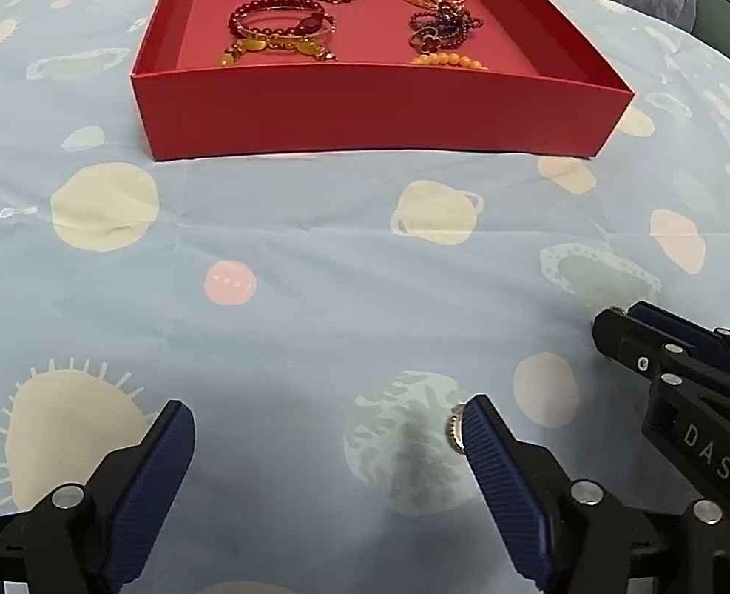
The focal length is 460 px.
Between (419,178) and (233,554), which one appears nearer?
(233,554)

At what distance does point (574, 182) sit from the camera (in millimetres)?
221

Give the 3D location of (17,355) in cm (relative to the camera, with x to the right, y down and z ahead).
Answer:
(-13.0, 2.4, 13.4)

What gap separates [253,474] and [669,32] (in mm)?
651

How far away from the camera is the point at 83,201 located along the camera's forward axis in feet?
0.557

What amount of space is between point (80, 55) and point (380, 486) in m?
0.299

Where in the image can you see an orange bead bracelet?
[450,60]

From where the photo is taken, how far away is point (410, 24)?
27.6 cm

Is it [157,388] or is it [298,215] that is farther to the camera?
[298,215]

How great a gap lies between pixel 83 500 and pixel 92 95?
0.226 metres

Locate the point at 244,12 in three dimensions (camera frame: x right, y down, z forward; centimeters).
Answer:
(-7.7, -19.0, 25.3)

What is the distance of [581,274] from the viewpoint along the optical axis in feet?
0.633

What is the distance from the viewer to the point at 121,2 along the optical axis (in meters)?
0.260

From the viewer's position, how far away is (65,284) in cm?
15.1

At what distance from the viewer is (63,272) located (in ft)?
0.502

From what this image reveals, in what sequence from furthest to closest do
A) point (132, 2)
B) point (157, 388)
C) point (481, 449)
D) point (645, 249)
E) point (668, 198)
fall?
point (132, 2)
point (668, 198)
point (645, 249)
point (157, 388)
point (481, 449)

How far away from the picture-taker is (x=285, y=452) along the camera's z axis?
0.139 meters

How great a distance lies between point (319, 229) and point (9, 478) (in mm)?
154
